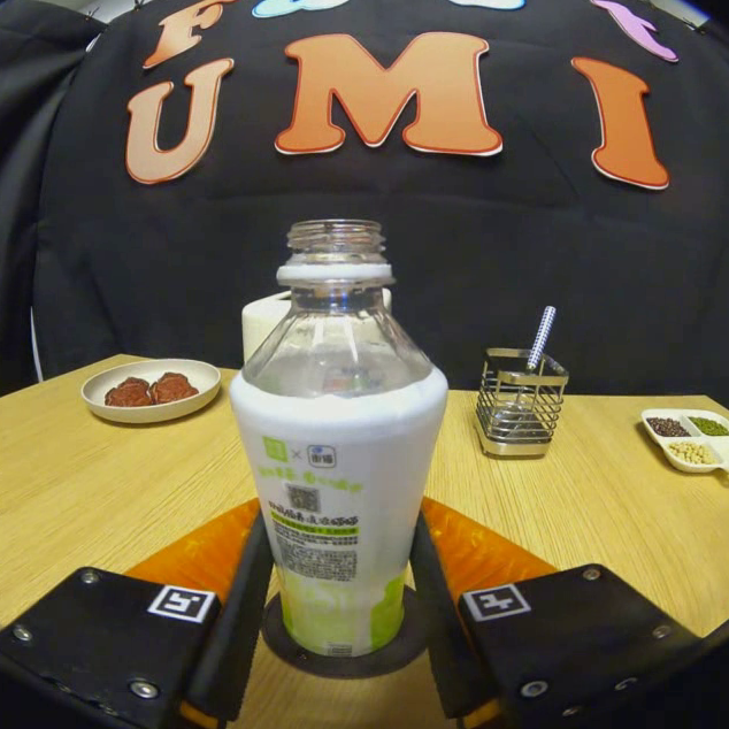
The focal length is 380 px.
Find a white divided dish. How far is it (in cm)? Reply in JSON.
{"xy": [182, 406], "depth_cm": 36.6}
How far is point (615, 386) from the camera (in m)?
0.475
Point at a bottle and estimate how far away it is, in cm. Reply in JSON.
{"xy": [336, 386], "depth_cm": 8.3}
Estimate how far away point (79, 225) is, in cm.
68.6
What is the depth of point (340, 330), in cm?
9.2
